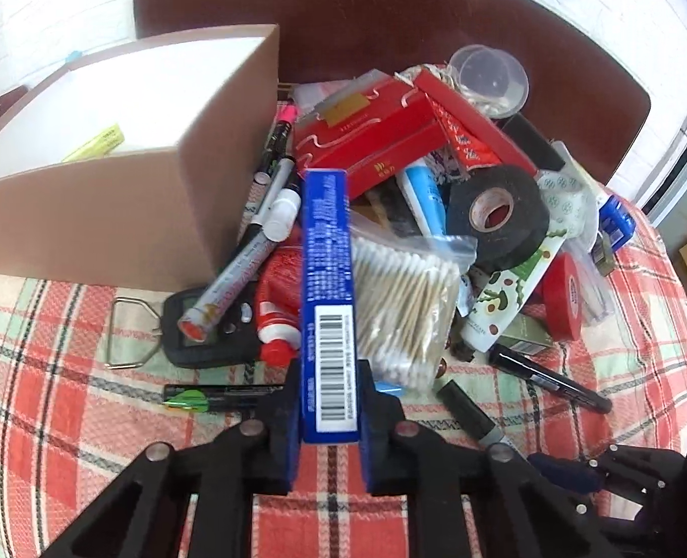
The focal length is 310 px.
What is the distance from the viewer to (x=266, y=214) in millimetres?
219

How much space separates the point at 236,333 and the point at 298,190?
4.24 inches

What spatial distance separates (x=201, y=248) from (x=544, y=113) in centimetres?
50.7

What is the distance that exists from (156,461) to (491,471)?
83 mm

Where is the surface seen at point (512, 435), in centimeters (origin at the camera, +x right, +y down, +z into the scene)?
(11.6, 10.5, 16.8)

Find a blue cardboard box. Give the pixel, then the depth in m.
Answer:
[327, 283], 0.111 m

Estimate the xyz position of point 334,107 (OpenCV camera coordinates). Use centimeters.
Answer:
(-0.6, -14.8, 23.9)

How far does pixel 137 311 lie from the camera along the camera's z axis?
0.18m

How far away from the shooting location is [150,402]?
0.479 feet

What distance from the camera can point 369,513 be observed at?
13.2 cm

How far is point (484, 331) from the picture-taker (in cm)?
18.3

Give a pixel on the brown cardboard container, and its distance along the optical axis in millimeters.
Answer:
(103, 223), 126 millimeters

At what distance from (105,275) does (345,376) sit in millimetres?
185

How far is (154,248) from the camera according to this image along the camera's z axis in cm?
14.8

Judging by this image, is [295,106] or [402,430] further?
[295,106]

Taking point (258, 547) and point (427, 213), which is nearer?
point (258, 547)

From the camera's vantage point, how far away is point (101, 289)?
0.18 metres

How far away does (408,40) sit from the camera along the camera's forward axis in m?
0.30
